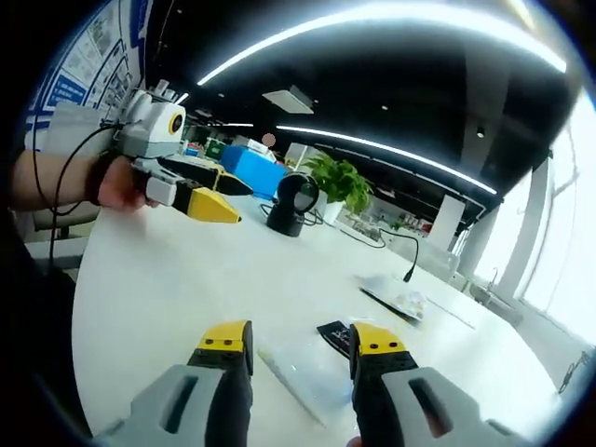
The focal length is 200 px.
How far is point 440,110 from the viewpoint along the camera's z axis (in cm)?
193.5

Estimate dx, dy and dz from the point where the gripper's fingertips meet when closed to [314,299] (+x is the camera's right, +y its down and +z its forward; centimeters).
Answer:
(-0.6, 2.4, 8.8)

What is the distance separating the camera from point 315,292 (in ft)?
0.763

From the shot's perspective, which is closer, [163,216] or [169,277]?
[169,277]

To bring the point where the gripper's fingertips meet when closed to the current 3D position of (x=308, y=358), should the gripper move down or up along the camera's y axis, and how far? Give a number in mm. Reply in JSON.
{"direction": "down", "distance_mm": 38}

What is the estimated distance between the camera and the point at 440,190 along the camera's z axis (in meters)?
4.317

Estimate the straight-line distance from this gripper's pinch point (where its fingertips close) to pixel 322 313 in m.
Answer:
0.073

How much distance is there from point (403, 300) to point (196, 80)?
5.971m

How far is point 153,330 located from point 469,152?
3.807m

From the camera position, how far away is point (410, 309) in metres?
0.269

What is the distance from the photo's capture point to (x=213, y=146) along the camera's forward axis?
0.685 m

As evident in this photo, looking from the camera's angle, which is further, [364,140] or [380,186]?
[380,186]

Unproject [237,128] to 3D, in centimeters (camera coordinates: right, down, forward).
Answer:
(-220.3, -311.8, 524.2)

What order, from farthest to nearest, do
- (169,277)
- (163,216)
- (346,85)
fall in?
(346,85) → (163,216) → (169,277)

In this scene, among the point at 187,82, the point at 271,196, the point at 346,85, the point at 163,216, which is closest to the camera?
the point at 163,216

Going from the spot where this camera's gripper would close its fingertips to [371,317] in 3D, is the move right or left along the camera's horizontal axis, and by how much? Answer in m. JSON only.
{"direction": "right", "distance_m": 0.067}

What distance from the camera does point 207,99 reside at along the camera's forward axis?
4.695 metres

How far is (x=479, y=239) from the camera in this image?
3.474 meters

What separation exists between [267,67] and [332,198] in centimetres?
346.6

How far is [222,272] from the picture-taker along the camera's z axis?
0.184 m

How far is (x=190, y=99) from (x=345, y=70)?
16.964 feet

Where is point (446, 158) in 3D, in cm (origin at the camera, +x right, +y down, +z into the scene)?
(263.8, -137.2, 295.6)

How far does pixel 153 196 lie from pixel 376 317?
0.286m

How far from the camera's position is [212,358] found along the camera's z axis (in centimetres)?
6.2

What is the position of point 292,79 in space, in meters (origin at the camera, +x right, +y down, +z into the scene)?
(-0.309, -2.806, 2.895)

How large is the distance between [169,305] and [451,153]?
3984 mm

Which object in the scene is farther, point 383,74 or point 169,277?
point 383,74
